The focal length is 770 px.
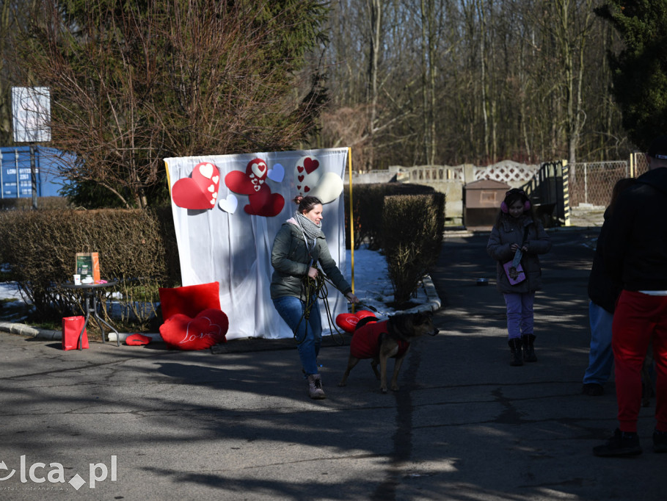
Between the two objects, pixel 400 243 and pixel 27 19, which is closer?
pixel 400 243

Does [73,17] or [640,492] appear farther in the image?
[73,17]

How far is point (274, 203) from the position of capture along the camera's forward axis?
10624mm

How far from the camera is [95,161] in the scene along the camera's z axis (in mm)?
13080

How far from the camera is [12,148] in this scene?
104 feet

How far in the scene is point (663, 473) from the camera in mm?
4718

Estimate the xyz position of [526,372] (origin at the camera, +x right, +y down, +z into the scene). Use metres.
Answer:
(1.93, 1.22, 7.70)

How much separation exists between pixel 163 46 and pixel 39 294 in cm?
480

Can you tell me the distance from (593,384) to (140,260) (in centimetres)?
659

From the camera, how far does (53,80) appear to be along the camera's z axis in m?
13.2

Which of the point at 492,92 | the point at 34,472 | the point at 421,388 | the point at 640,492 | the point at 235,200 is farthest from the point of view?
the point at 492,92

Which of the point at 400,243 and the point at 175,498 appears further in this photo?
the point at 400,243

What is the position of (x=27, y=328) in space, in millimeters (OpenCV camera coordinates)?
(-4458, 1139, 11287)

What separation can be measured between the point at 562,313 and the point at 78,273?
6.80 meters

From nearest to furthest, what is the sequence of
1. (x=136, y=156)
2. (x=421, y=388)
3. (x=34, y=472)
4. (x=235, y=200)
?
(x=34, y=472) → (x=421, y=388) → (x=235, y=200) → (x=136, y=156)

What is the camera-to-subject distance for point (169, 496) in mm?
4751

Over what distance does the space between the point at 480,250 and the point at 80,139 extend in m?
11.9

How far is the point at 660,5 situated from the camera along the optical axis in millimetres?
12893

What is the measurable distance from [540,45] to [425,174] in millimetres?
13029

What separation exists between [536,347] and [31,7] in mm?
11056

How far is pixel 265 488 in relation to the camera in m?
4.80

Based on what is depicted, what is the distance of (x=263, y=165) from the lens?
10602mm

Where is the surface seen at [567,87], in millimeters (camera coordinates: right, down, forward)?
(11265, -7822, 37066)
